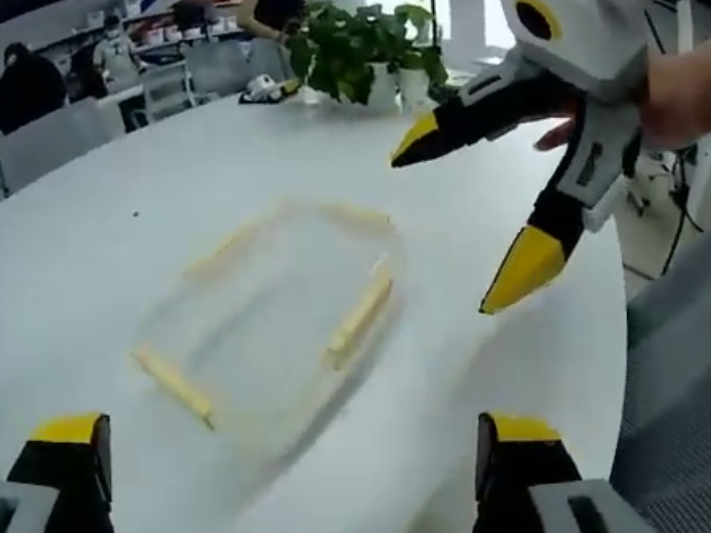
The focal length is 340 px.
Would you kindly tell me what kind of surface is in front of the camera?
It is a smooth white tabletop with a curved edge.
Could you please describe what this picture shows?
A clear, see-through item with pale yellow strips around its edge lies on a white table, with yellow-tipped grippers nearby, a hand at the right, and leafy greenery and people in the background.
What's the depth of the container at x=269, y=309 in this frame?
27.1 centimetres
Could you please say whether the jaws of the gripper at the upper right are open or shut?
The jaws are open.
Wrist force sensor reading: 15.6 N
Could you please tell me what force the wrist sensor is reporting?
15.6 N
